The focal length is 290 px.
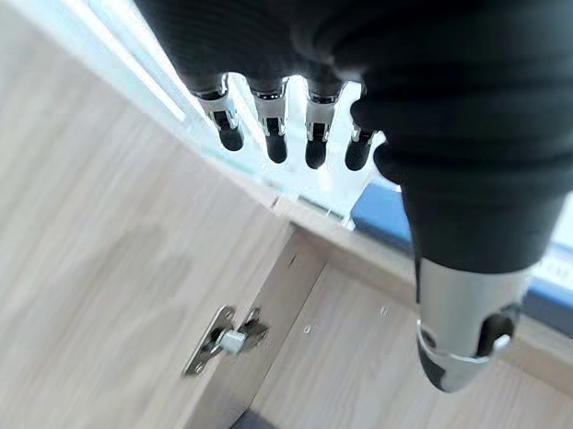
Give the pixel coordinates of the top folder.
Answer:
[381,212]

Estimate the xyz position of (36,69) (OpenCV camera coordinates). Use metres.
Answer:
(-0.088, -0.051, 0.106)

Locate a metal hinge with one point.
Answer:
(225, 341)

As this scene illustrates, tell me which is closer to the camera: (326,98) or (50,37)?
(50,37)

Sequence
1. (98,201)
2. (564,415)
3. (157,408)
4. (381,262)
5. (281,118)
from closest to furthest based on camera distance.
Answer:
1. (98,201)
2. (281,118)
3. (157,408)
4. (381,262)
5. (564,415)

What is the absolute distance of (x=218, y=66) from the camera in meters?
0.088

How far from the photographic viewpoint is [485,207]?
54 millimetres

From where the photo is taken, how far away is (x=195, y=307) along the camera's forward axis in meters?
0.208

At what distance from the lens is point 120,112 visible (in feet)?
0.427

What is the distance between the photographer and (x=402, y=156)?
0.061 metres

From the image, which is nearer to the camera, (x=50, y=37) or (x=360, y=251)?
(x=50, y=37)

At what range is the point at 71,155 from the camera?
0.122 meters

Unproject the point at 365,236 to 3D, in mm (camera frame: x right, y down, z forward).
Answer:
(76, 21, 275)

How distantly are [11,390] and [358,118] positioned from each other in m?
0.187

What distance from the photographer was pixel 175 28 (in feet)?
0.249

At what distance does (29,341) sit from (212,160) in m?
0.126

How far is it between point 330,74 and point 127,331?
17.3cm

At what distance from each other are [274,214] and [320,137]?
0.336ft

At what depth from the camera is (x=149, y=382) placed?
0.198 meters
